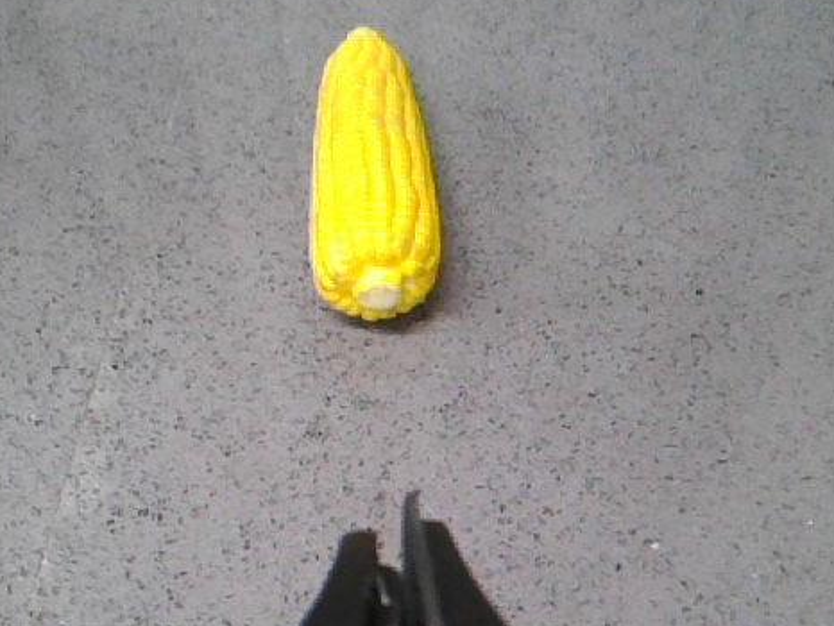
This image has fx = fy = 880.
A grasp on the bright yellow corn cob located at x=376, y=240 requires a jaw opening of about 4.9cm.
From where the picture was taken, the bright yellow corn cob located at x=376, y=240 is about 32.5cm away.
